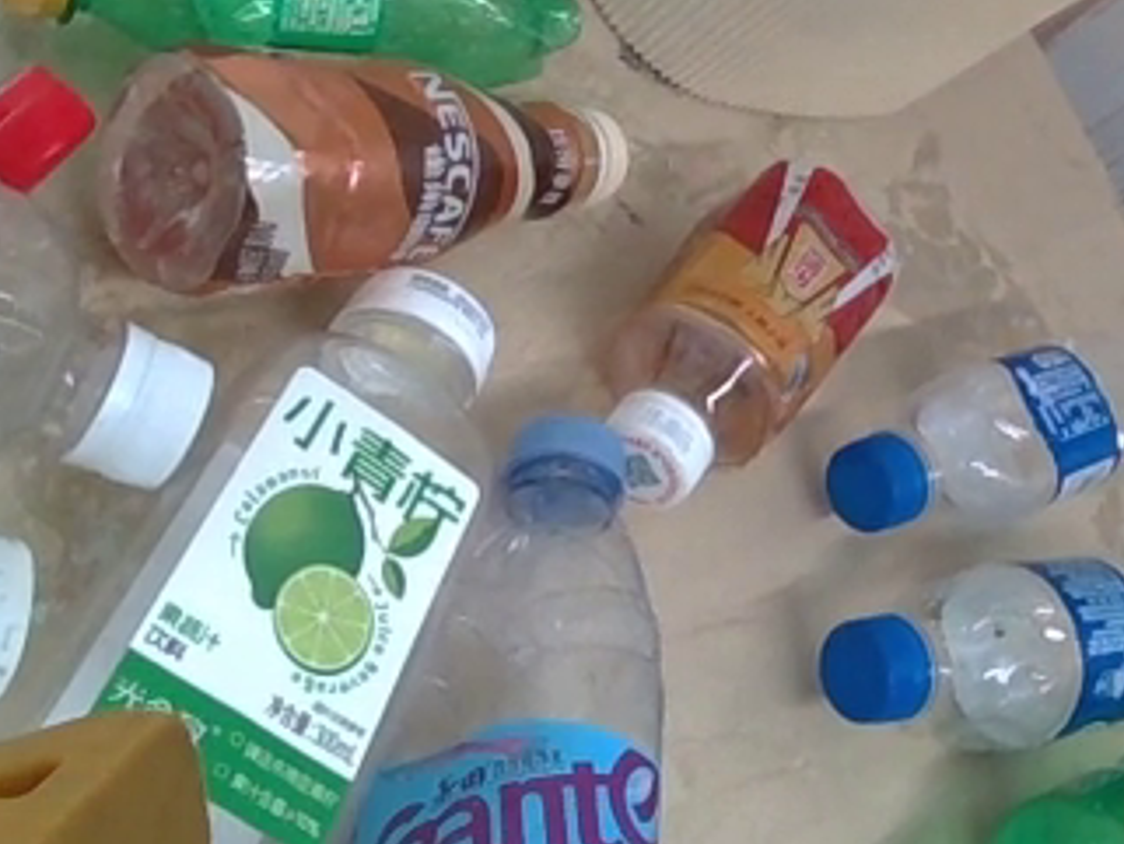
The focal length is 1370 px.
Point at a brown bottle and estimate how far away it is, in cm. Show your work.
Pixel: (316, 173)
Opposite edges: (358, 61), (358, 274)
Size in the image = 274 - 61 = 213 px
Physical size: about 5.2 cm
Depth = focal length * physical size / size in the image = 1370 * 5.2 / 213 = 33.4 cm
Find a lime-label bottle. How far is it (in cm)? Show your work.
Pixel: (295, 604)
Opposite edges: (163, 511), (423, 641)
Size in the image = sqrt((423 - 163)^2 + (641 - 511)^2) = 291 px
Physical size: about 6.1 cm
Depth = focal length * physical size / size in the image = 1370 * 6.1 / 291 = 28.7 cm
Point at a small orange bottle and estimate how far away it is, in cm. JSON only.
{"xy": [751, 309], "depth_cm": 39.4}
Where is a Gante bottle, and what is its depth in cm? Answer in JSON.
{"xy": [505, 775], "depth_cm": 27.3}
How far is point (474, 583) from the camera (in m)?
0.310
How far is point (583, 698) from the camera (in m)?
0.286
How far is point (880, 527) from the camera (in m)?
0.437
